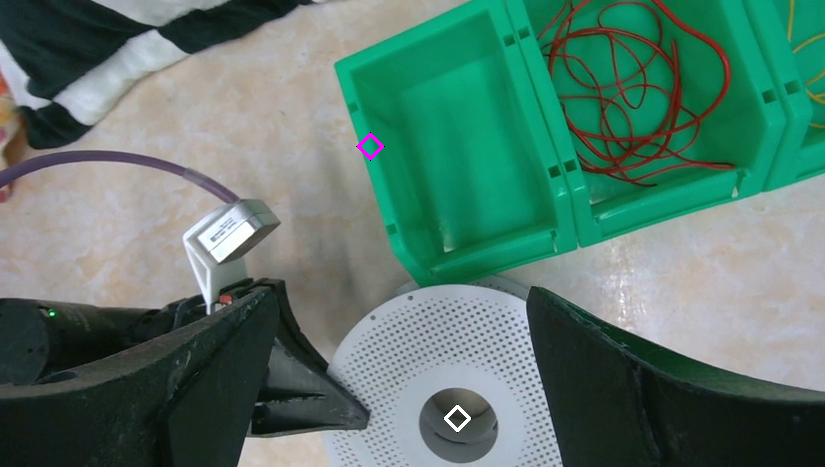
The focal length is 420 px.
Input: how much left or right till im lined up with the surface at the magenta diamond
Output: 24 millimeters to the left
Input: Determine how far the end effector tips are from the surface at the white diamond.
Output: 234 millimeters
